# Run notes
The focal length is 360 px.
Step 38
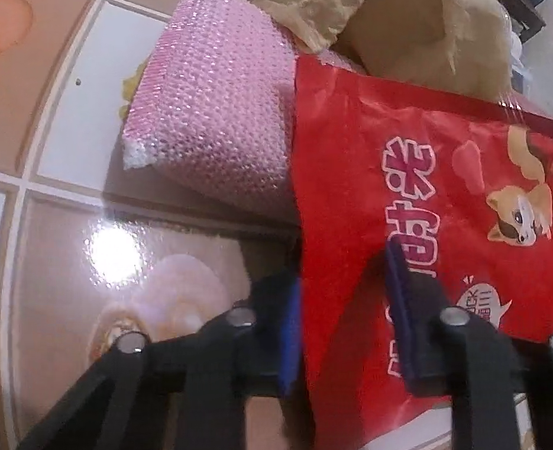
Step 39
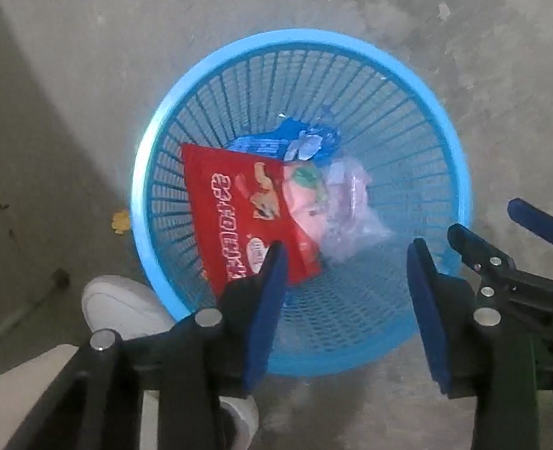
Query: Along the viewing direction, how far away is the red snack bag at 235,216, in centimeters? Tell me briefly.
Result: 30.2 cm or so.
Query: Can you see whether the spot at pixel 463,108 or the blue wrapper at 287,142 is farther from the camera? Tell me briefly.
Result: The farther one is the spot at pixel 463,108.
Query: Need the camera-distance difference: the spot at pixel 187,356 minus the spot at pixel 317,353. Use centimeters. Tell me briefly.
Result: About -18.7 cm.
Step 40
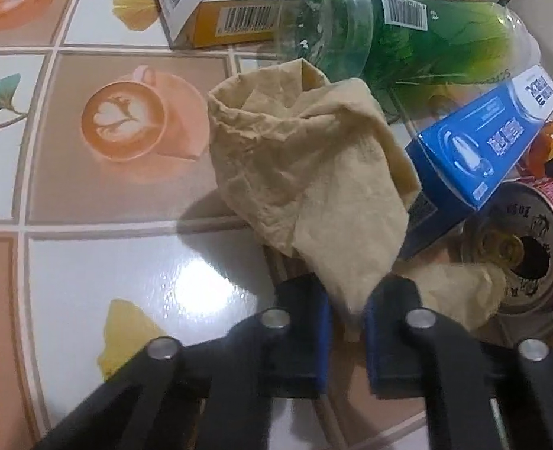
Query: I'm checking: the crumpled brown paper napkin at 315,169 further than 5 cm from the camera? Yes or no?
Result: yes
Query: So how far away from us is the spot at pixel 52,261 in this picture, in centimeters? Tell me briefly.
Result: 11.2 cm from the camera.
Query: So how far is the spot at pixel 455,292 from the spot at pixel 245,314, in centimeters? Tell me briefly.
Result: Estimated: 7.6 cm.
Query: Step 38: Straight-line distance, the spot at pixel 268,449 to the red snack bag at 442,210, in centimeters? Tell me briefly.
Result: approx 10.5 cm
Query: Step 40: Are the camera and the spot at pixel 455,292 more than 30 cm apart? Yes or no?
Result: no
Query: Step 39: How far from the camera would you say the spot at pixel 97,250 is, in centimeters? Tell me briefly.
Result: It's about 43.1 cm away.
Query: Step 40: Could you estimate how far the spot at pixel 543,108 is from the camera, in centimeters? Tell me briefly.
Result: Its depth is about 17.0 cm.
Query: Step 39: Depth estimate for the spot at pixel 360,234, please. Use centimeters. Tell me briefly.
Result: I'd say 38.9 cm.
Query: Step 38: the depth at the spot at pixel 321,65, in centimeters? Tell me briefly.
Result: Approximately 11.2 cm.
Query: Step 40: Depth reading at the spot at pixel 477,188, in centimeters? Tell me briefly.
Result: That's 10.9 cm.
